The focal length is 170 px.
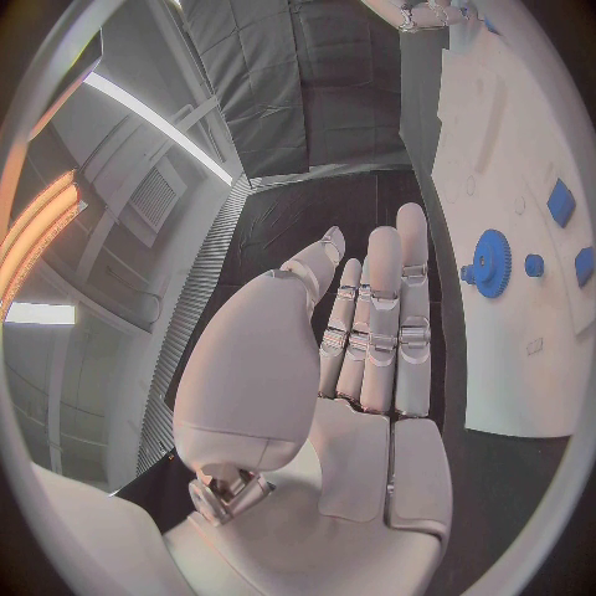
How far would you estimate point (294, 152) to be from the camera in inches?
43.13

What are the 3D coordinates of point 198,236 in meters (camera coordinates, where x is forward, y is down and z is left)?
(1.634, -0.555, 1.141)

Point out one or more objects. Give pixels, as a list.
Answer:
- gear [491, 261]

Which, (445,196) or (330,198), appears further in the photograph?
(330,198)

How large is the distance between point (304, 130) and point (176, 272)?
5.222 ft

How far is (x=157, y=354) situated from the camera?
3.917ft

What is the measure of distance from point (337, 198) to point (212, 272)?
1.059 metres

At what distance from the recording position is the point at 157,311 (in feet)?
4.455

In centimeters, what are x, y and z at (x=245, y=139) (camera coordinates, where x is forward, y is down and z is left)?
(107.4, -100.7, 44.0)

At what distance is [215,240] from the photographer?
57.84 inches

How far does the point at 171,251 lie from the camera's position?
5.216 ft

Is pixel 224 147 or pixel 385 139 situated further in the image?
pixel 224 147

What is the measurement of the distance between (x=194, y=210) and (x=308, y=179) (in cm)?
154.3

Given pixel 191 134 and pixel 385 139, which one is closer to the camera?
pixel 385 139

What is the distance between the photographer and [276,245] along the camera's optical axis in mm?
1087

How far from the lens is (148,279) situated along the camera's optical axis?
1.470m

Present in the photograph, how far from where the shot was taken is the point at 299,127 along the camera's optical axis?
932 mm

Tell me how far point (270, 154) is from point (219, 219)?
0.812 metres
